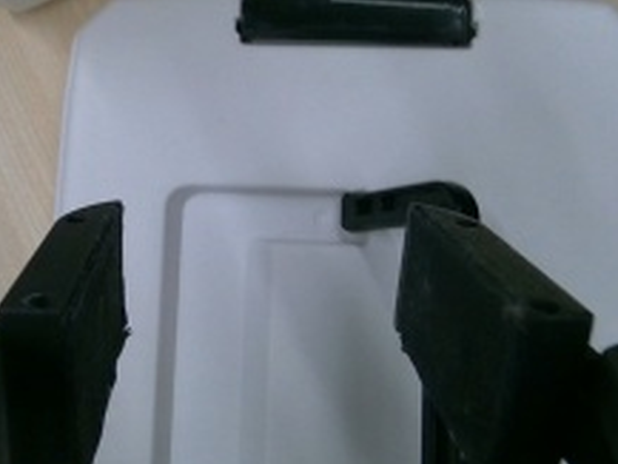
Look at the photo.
1. Quick one: point (479, 380) or point (112, 189), which is farther out from the camera? Answer in JSON.
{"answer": "point (112, 189)"}
2. What's the z-distance of point (511, 212) from the camera, in m? Answer in JSON.
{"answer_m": 0.189}
3. What distance is point (254, 439) from the camera at, in m? Answer in JSON.
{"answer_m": 0.181}
4. please estimate depth for point (605, 317)
Report lengths in m. Answer in JSON.
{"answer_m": 0.190}
5. I'd like the distance from the camera to point (328, 291). Report lengths in m. Answer in JSON.
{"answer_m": 0.183}
